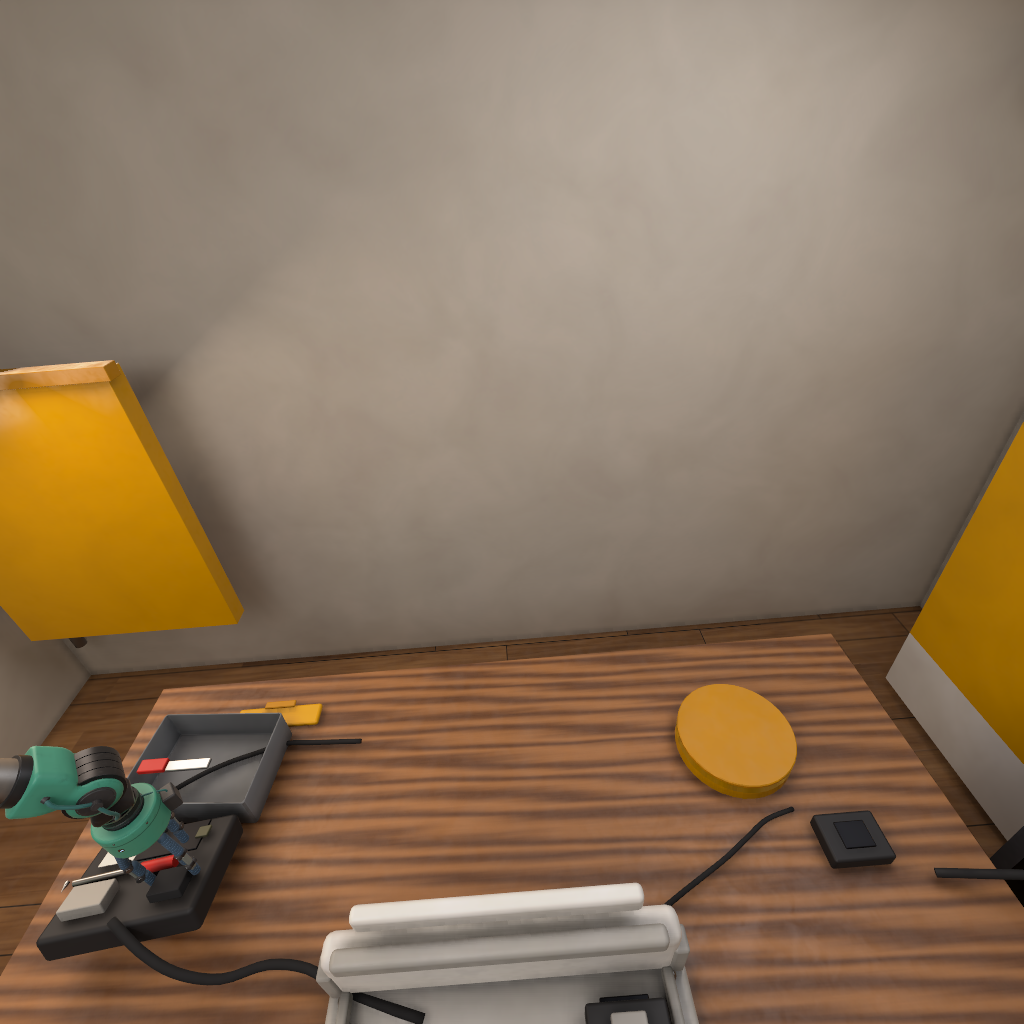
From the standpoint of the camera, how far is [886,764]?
47.36 inches

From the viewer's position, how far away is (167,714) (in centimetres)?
143.8

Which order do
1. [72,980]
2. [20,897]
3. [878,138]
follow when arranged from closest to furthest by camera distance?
[72,980] < [878,138] < [20,897]

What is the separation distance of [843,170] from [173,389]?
2095 millimetres

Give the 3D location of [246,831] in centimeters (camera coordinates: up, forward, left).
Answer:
(-70.6, 117.7, 58.6)

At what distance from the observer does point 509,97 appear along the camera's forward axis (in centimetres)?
133.5

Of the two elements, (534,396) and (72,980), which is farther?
(534,396)

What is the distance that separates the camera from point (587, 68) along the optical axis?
131.0 cm

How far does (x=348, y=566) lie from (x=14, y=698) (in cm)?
140.0

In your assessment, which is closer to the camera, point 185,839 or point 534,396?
point 185,839

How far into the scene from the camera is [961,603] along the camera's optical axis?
174.7 centimetres

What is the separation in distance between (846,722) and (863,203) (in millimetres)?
1416

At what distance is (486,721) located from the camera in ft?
4.454

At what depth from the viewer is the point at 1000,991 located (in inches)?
34.92

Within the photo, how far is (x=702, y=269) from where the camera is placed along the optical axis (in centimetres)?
159.3

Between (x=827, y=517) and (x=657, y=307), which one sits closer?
(x=657, y=307)

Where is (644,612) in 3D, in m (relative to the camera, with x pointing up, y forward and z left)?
(-0.460, 2.436, -0.606)

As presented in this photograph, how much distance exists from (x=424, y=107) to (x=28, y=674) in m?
2.574

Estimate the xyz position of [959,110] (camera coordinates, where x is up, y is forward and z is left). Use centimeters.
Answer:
(105.3, 139.7, -117.4)

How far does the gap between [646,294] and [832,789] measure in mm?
1384

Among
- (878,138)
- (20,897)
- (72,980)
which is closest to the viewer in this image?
(72,980)

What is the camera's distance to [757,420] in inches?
74.61

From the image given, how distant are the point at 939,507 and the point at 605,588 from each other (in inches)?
54.51
